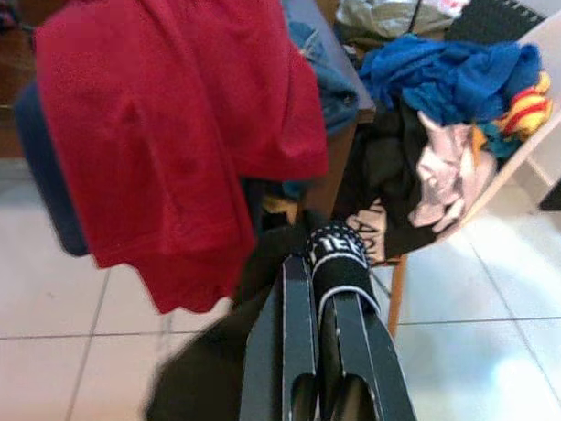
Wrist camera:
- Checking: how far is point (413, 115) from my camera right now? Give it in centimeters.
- Maybe 51.8 centimeters.
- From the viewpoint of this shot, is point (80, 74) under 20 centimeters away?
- No.
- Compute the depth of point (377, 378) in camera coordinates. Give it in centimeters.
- Estimated at 6.6 centimeters.
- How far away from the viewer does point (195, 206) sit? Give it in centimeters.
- The depth is 31.0 centimeters.
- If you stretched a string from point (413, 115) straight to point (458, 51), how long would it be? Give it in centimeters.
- approx 12.2 centimeters
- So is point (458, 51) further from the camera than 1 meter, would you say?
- No.
